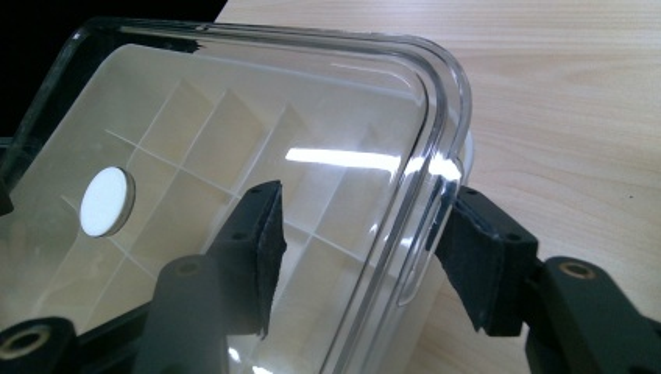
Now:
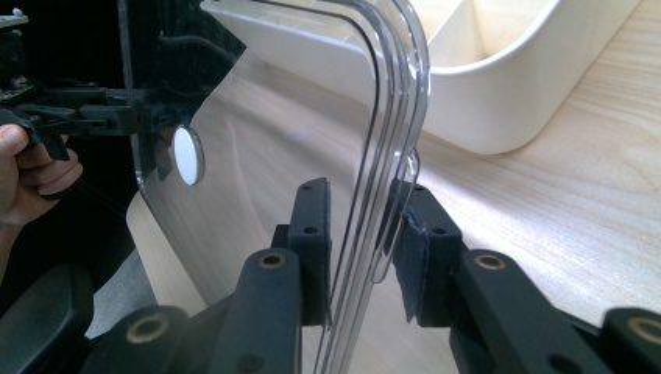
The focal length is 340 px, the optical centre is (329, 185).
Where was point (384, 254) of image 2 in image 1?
moved
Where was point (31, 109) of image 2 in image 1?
out of view
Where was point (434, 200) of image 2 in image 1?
on the gripper
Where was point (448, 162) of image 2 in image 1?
out of view
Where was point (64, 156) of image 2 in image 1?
out of view
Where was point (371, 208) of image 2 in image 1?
moved
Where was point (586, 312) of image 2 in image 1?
out of view
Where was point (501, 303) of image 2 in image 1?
on the gripper
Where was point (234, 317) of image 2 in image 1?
on the gripper
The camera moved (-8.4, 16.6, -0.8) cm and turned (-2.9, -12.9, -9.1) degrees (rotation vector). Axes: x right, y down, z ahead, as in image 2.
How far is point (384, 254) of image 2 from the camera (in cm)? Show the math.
Match in image 1: it moved, so can't triangulate
Estimated depth: about 9.6 cm
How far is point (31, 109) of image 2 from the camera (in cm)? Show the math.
Match in image 1: out of view, so can't triangulate
Estimated depth: about 27.0 cm
